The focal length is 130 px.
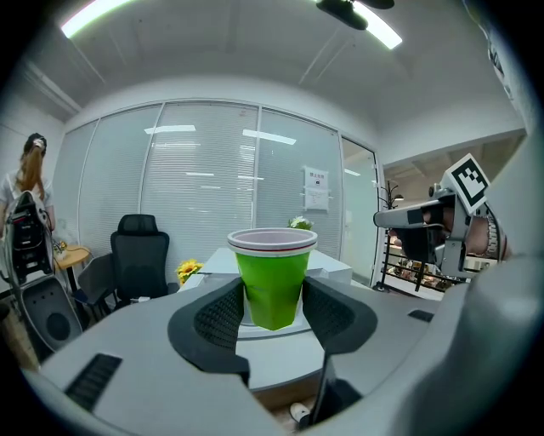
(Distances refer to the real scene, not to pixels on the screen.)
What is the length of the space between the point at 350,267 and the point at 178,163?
149.2cm

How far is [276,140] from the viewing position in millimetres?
1307

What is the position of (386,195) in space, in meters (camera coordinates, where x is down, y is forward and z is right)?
(-0.355, 1.810, 2.006)

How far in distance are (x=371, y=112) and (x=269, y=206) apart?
3081mm

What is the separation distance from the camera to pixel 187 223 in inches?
41.87

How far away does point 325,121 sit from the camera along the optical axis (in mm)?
1526

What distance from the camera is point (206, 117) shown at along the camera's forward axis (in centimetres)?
108.5

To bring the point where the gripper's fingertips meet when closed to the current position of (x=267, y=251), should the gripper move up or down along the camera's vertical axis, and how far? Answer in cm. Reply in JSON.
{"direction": "up", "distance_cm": 3.3}

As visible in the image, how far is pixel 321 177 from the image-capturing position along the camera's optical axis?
1463 millimetres

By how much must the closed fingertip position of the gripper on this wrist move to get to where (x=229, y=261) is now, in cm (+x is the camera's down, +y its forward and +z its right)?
(9.9, 28.7, -15.1)

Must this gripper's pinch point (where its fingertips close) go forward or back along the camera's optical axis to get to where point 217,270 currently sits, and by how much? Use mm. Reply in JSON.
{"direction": "forward", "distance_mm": 213}

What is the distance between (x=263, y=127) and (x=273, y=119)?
17.6 centimetres

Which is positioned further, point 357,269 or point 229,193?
point 357,269

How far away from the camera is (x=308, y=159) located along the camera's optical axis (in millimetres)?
1422

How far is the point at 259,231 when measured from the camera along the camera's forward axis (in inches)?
4.44

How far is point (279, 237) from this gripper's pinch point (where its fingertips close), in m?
0.034

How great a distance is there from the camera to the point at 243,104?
1.185 metres

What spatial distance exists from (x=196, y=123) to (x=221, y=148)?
1.366 ft

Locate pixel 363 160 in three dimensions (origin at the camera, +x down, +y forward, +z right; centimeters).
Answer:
(-93.3, 180.7, 153.8)

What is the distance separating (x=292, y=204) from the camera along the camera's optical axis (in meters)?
1.358

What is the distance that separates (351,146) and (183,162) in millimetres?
2301

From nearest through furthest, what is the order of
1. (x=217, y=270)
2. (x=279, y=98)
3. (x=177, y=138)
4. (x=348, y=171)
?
(x=217, y=270), (x=177, y=138), (x=279, y=98), (x=348, y=171)

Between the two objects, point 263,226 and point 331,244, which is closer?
point 263,226

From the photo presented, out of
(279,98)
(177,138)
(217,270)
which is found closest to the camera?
(217,270)

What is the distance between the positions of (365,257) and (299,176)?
1.695m

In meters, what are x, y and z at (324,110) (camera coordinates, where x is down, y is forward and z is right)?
(-1.582, 1.528, 0.778)

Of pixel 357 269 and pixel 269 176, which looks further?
pixel 357 269
